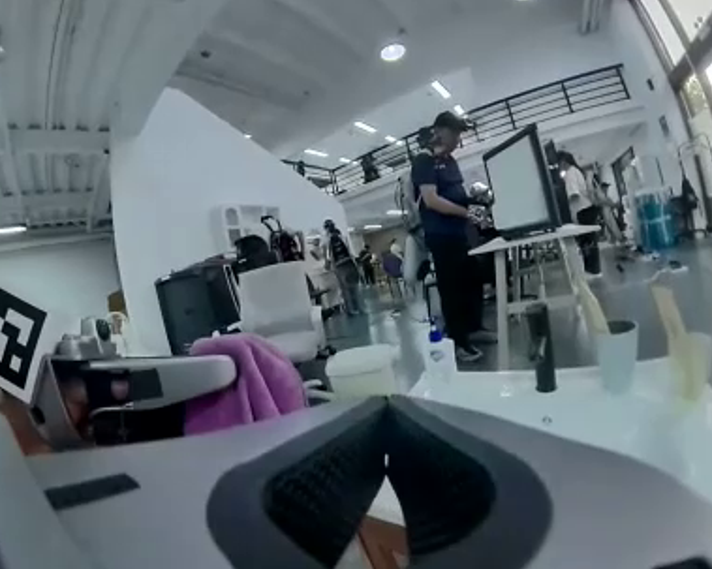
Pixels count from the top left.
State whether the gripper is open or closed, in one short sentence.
The gripper looks closed, with its two dark fingertips meeting at the tips.
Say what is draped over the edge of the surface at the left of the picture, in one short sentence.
It is a purple cloth that looks like a towel.
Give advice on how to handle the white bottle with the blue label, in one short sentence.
Grip it gently around the middle of its body and keep it upright so nothing spills.
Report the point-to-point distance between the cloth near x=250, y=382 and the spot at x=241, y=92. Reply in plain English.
Best guess: 26.8 feet.
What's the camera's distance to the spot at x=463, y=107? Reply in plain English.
Its depth is about 18.2 feet.
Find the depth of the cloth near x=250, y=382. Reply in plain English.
0.7 feet.
